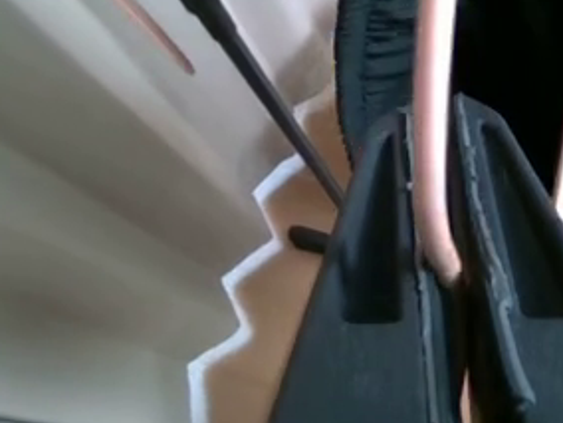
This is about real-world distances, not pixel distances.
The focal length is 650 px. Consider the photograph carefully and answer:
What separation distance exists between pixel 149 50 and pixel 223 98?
205 millimetres

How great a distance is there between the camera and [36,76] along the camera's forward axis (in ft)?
2.679

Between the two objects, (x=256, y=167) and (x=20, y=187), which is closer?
(x=20, y=187)

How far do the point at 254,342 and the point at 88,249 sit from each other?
19.63 inches

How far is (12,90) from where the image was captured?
81.2cm

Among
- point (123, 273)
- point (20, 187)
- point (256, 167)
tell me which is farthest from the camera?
point (256, 167)

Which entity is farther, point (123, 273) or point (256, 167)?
point (256, 167)

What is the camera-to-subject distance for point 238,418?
1.292m

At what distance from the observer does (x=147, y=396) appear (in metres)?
1.163

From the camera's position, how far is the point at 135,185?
1.058 meters

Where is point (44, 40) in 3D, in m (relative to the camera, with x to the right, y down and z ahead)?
(-0.271, -0.199, 0.789)

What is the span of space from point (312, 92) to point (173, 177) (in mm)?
482

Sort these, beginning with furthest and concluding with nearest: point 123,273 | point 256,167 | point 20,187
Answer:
point 256,167
point 123,273
point 20,187

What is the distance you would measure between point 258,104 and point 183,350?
480mm

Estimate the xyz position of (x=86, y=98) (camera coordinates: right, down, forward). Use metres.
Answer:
(-0.248, -0.148, 0.881)

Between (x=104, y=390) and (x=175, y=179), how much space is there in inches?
13.19

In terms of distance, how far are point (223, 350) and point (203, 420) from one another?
0.132 m

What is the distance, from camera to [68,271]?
921 millimetres

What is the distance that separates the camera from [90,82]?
86.8 centimetres

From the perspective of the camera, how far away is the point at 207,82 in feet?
3.735

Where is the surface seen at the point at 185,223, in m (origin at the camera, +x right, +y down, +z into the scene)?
(-0.163, 0.019, 1.194)

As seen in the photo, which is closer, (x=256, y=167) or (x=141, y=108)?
(x=141, y=108)

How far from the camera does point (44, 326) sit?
3.168 feet
